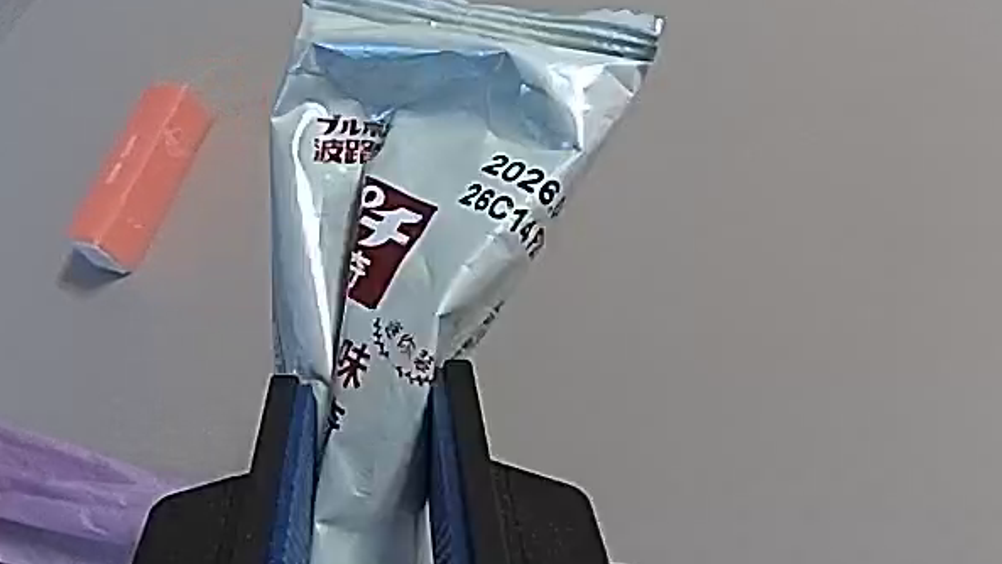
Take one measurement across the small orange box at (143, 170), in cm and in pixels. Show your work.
Physical size ≈ 6.9 cm
Endpoints: (93, 264), (189, 88)
Apparent size = √((189 − 93)² + (264 − 88)²) = 200 px
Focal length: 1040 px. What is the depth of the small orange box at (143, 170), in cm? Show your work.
Depth = focal length × physical size / apparent size = 1040 × 6.9 / 200 = 35.9 cm
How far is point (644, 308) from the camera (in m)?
0.248
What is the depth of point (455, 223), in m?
0.129
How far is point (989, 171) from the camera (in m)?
0.222
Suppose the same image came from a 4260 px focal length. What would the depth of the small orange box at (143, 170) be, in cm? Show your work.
Depth = focal length × physical size / apparent size = 4260 × 6.9 / 200 = 147.0 cm
